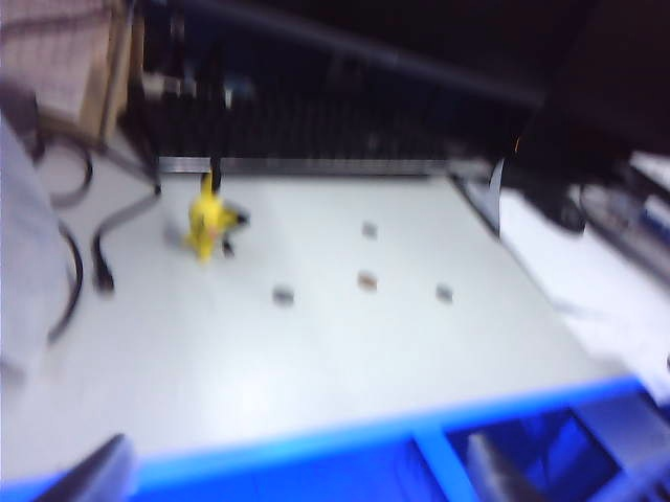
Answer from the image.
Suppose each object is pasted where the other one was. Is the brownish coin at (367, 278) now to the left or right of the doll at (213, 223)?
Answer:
Left.
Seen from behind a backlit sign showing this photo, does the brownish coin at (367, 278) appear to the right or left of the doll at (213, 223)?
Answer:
Left.
